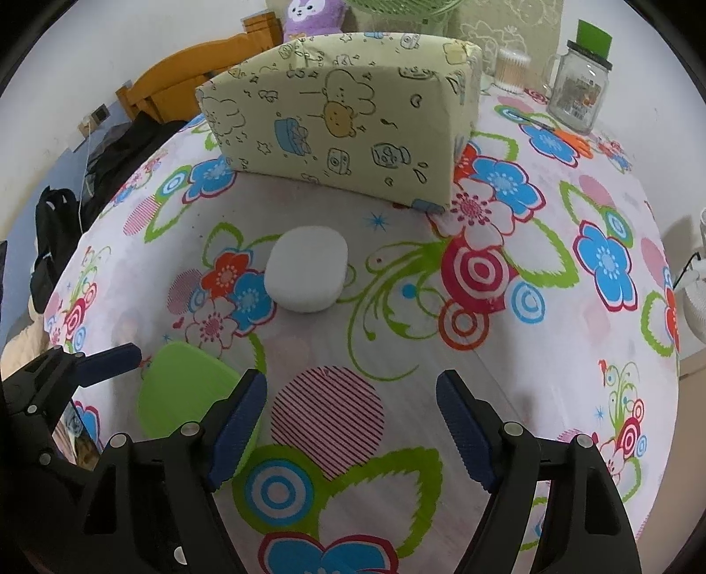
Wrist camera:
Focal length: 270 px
### is the point at 530,154 behind the point at 392,515 depth-wise
Options: Yes | No
Yes

### Which is at a greater distance from the camera, the point at 144,296 or the point at 317,385?
Options: the point at 317,385 | the point at 144,296
the point at 144,296

### Compute the depth of the point at 549,315 in camera coordinates.
Options: 9.2 centimetres | 29.5 centimetres | 13.5 centimetres | 20.0 centimetres
13.5 centimetres

### In terms of distance to the camera, which is greater: the point at 470,172 or the point at 516,280?
Options: the point at 516,280 | the point at 470,172
the point at 470,172

